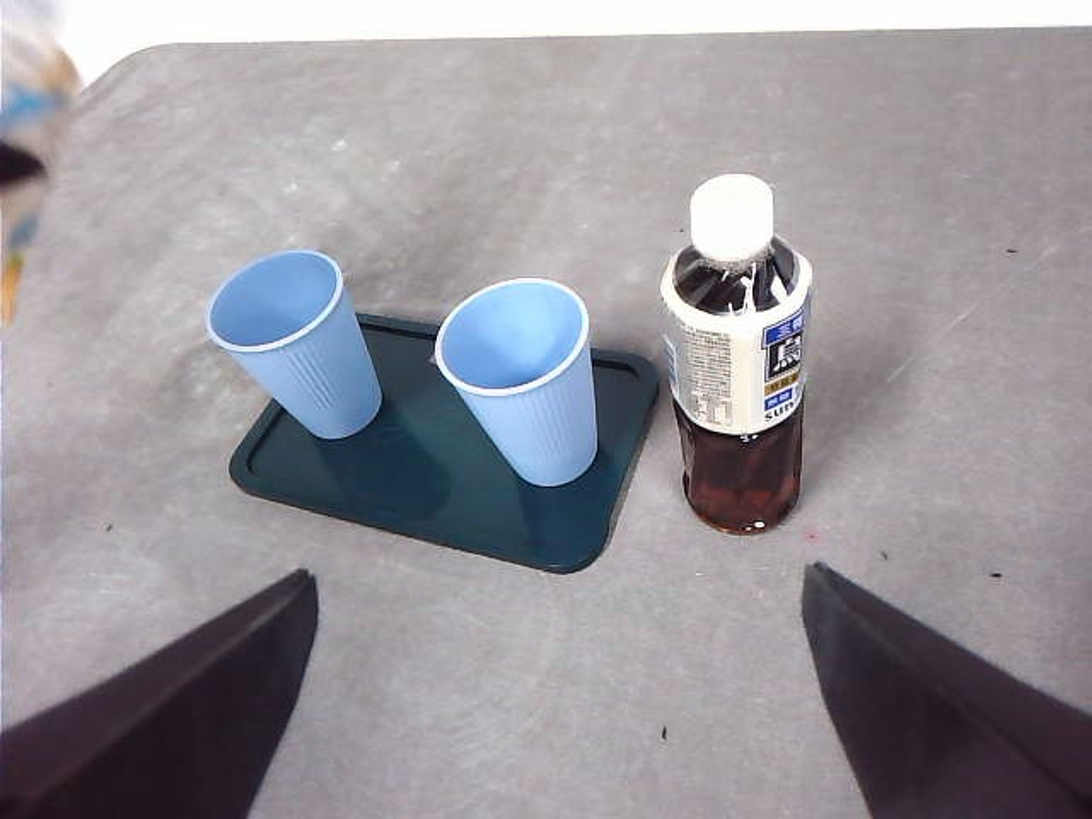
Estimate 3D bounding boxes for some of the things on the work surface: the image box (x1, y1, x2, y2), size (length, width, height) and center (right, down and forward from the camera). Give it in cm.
- brown bottle: [660, 174, 812, 534]; [5.8, 3.9, 21.1]; [8.9, -0.6, 35.6] cm

